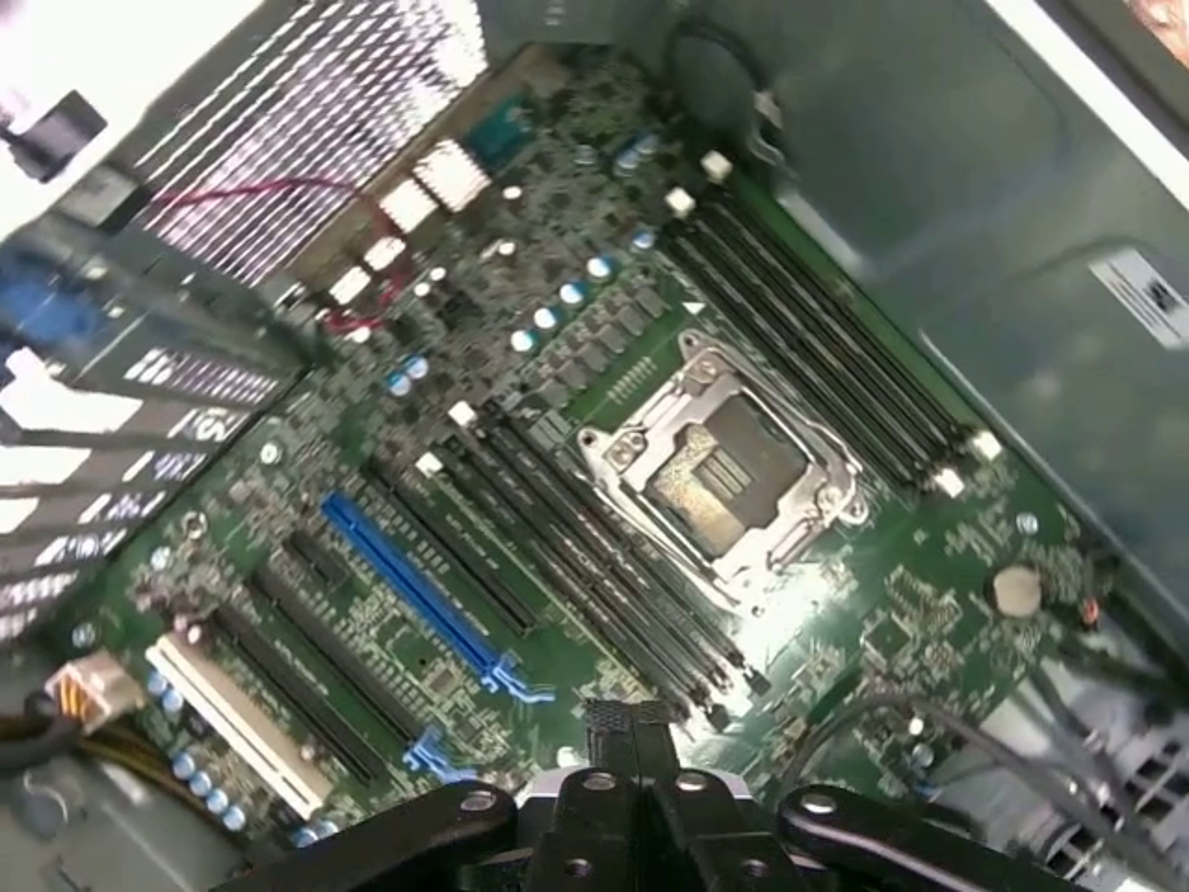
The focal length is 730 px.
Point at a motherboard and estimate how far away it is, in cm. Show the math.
Position in the image: (628, 456)
Edges: (262, 839), (857, 289)
Span in pixels = √((857 − 262)² + (839 − 289)²) = 810 px
Physical span ≈ 31.8 cm
Distance = focal length × physical span / span in pixels = 730 × 31.8 / 810 = 28.7 cm
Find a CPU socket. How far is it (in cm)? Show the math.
Position in the image: (719, 469)
Edges: (651, 397), (802, 549)
Span in pixels = √((802 − 651)² + (549 − 397)²) = 214 px
Physical span ≈ 8.4 cm
Distance = focal length × physical span / span in pixels = 730 × 8.4 / 214 = 28.7 cm
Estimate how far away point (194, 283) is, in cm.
22.1
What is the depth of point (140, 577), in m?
0.29
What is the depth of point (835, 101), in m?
0.23
